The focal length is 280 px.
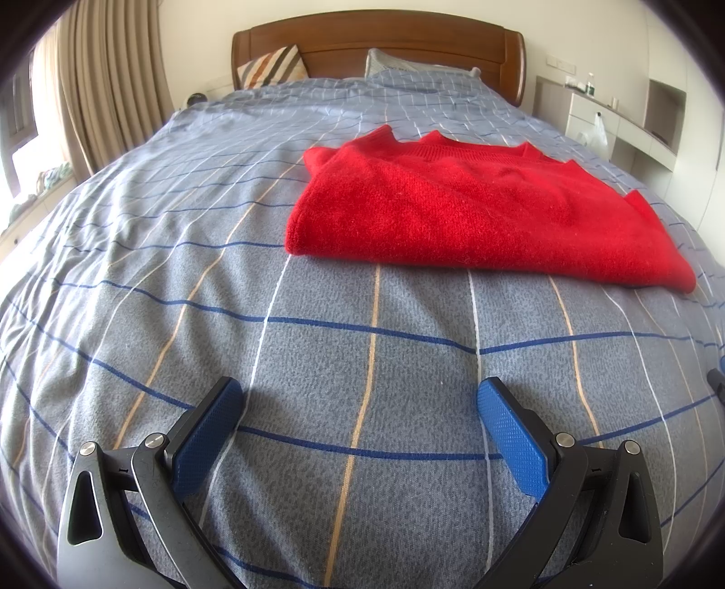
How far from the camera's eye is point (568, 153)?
38.2 cm

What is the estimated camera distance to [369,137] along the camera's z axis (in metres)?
0.251

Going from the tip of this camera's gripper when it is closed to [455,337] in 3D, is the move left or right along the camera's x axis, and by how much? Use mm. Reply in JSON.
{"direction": "right", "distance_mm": 39}

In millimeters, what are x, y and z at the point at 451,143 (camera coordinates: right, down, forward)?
(110, -186, 283)

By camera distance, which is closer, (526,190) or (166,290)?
(166,290)

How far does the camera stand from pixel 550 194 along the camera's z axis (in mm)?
165

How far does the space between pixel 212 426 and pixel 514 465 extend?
0.303ft

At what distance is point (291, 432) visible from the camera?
0.082 meters

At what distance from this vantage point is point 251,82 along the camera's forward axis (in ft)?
3.854

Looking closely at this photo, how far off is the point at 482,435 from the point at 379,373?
0.043 m

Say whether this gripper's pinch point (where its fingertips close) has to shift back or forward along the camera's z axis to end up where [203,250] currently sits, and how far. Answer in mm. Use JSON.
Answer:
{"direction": "forward", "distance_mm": 29}

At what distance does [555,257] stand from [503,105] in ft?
3.522

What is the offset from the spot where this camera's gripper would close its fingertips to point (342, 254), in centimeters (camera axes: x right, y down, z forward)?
(-0.8, -5.7, 0.5)

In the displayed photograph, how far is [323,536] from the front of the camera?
0.190 ft

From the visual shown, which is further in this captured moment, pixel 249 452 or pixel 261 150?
pixel 261 150

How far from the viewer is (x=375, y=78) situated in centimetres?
101.9

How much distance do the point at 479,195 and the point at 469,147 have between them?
0.632 feet

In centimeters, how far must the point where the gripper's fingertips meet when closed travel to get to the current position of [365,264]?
5.3

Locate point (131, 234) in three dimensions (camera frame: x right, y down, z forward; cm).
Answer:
(-20.6, -5.9, 18.6)

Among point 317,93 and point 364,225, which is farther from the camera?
point 317,93

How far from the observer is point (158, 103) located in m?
1.354

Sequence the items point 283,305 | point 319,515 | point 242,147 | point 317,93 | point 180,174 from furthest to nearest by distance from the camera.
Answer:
point 317,93 → point 242,147 → point 180,174 → point 283,305 → point 319,515

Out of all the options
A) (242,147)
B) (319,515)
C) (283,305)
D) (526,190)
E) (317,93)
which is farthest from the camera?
(317,93)

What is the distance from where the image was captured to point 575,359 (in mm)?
90

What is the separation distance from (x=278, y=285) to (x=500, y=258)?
111 mm

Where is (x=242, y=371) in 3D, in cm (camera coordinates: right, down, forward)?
(-4.5, 2.8, 9.8)

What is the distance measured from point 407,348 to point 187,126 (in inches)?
42.38
